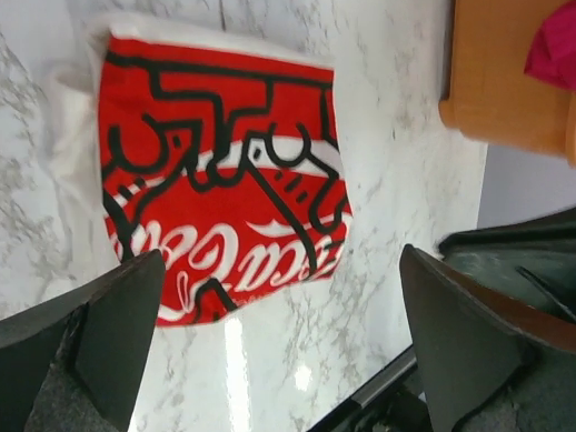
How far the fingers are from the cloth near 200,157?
About 16.1 cm straight-line.
